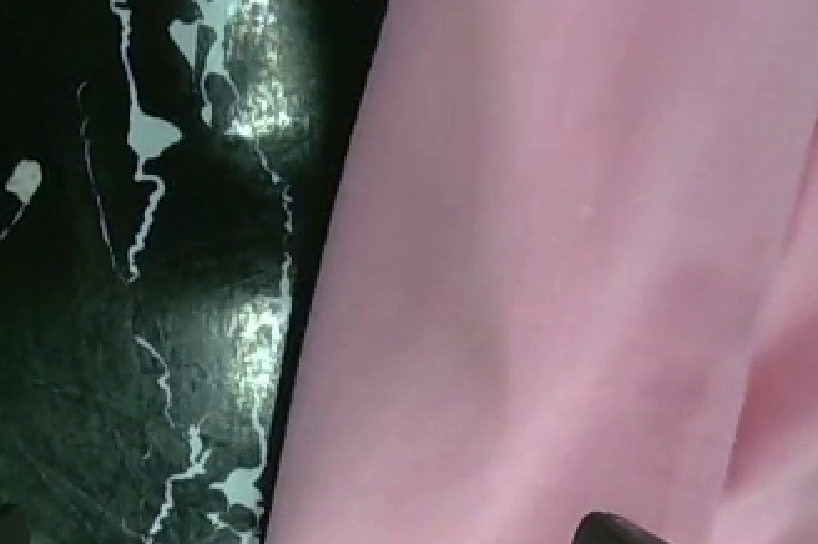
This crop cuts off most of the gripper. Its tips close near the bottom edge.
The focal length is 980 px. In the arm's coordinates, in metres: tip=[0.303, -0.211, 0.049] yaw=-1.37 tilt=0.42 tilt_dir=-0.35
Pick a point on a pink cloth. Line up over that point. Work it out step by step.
Pink cloth: pixel (716, 248)
Spot straight below the gripper: (256, 416)
Gap right in the image ≈ 0.082 m
Gap up in the image ≈ 0.031 m
Image right, in the arm's axes = (cos(yaw), sin(yaw)) = (cos(-1.37), sin(-1.37)) = (0.199, -0.980)
Image up, in the arm's axes = (-sin(yaw), cos(yaw)) = (0.980, 0.199)
Move = gap right * image right + gap up * image up = 0.082 * (0.199, -0.980) + 0.031 * (0.980, 0.199) = (0.047, -0.074) m
Target = tip + move = (0.303, -0.211) + (0.047, -0.074) = (0.350, -0.285) m
Distance to move = sqrt(0.047^2 + (-0.074)^2) = 0.088 m
Lined up to begin with (within 0.02 m)? 0.088 >= 0.02, so no
